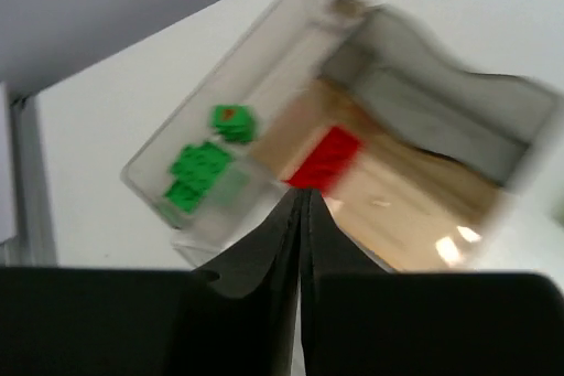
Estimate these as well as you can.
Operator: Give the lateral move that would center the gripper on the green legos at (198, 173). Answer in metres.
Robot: About 0.096 metres left, I think.
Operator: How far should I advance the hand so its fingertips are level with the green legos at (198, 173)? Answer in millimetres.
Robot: That'd be 128 millimetres.
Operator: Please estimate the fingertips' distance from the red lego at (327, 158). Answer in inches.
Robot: Distance is 7.0 inches.
